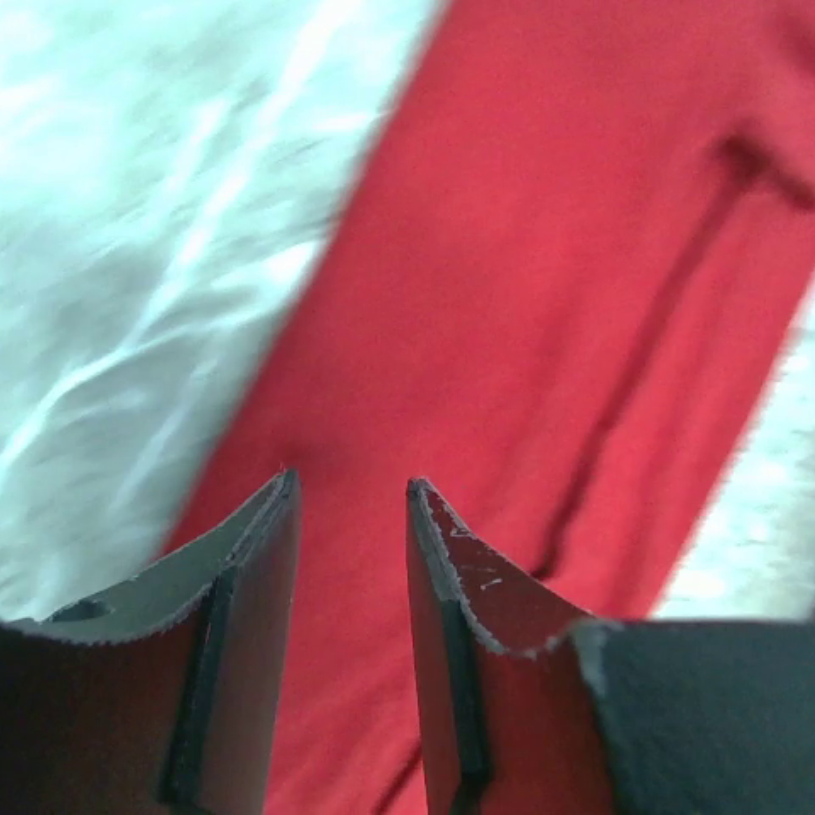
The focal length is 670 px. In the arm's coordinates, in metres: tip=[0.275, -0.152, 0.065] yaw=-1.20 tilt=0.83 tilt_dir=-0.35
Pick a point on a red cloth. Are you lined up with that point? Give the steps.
Red cloth: at (540, 321)
Spot straight below the gripper: (248, 427)
Offset right in the image ≈ 0.117 m
Offset up in the image ≈ 0.021 m
Image right, in the arm's axes = (cos(yaw), sin(yaw)) = (cos(-1.20), sin(-1.20)) = (0.362, -0.932)
Image up, in the arm's axes = (-sin(yaw), cos(yaw)) = (0.932, 0.362)
Move = offset right × image right + offset up × image up = 0.117 × (0.362, -0.932) + 0.021 × (0.932, 0.362) = (0.062, -0.101) m
Goal = tip + move = (0.275, -0.152) + (0.062, -0.101) = (0.337, -0.253) m
Distance to move = √(0.062² + (-0.101)²) = 0.119 m
Lined up (within 0.02 m)? 0.119 ≥ 0.02, so no
